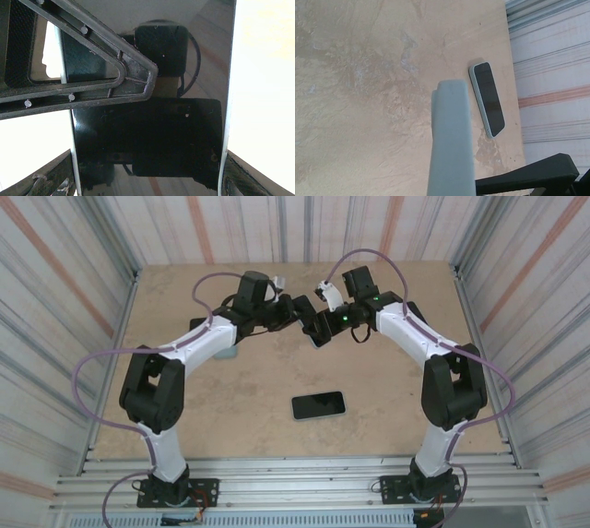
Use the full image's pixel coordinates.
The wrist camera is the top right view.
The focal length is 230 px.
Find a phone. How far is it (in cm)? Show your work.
Location: (487, 98)
Edge pixels: (478, 64), (496, 134)
Apparent size = sqrt((496 - 478)^2 + (134 - 64)^2) = 72 px
Actual size: about 14.7 cm
Depth = focal length * actual size / apparent size = 230 * 14.7 / 72 = 47.0 cm
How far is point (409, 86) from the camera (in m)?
0.312
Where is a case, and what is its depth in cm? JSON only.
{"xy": [449, 169], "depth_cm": 6.8}
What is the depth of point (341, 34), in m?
0.241
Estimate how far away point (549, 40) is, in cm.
61.3
